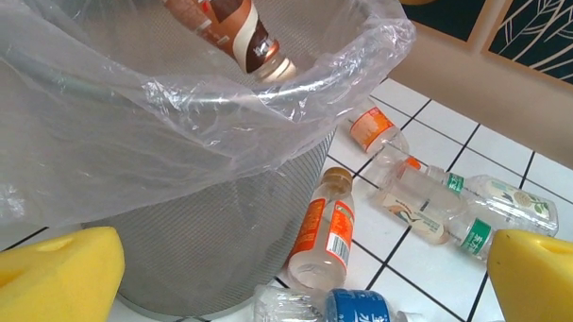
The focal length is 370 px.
Can you tell me whether the brown-labelled bottle seen at (x=222, y=9) or the orange-labelled bottle seen at (x=324, y=233) is farther from the gripper's fingertips?
The orange-labelled bottle.
When the blue-labelled bottle seen at (x=354, y=316) is moved to the brown-labelled bottle seen at (x=222, y=9), does it go right or left in the photo?
Left.
Considering only the image's vertical axis, to reach the brown-labelled bottle seen at (x=222, y=9), which way does the blue-labelled bottle seen at (x=354, y=316) need to move?
Up.
Advancing 6 cm: do the gripper fingertips pass the blue-labelled bottle seen at (x=354, y=316)? True or false?
False.
